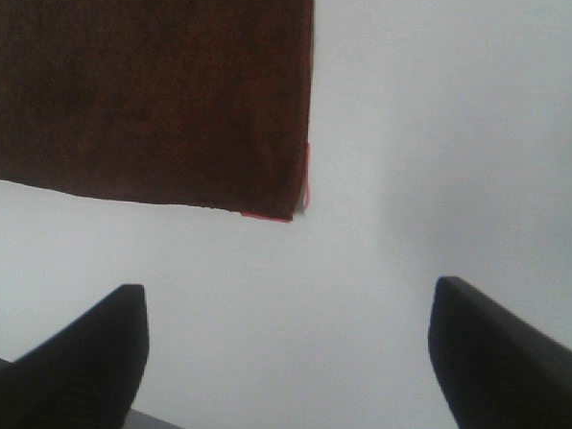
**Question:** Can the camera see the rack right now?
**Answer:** No.

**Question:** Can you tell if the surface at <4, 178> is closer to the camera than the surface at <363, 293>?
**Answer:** No.

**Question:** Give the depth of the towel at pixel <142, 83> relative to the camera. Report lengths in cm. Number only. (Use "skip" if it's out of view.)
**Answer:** 26.6

